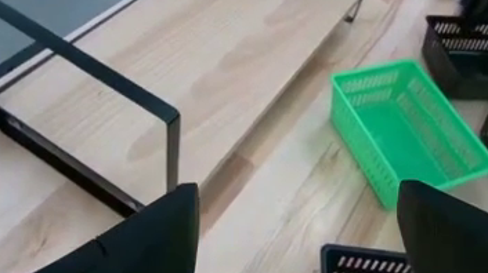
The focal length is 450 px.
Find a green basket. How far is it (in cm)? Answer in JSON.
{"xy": [408, 135], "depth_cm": 51.3}
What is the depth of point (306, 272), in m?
0.39
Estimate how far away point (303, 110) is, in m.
0.51
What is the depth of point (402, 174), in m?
0.48
